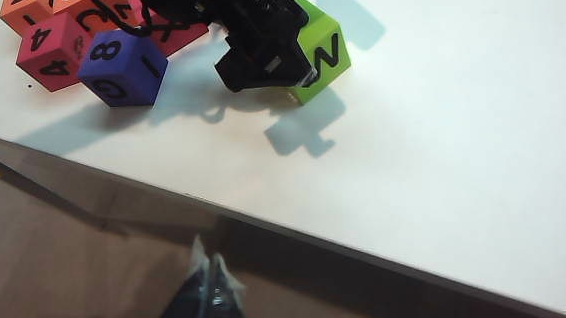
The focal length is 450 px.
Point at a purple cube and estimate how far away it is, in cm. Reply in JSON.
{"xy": [122, 69], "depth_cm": 37.6}
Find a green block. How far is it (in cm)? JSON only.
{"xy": [322, 43], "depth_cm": 32.3}
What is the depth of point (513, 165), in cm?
27.6
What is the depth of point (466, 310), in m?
0.88
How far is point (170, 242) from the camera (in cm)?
118.7
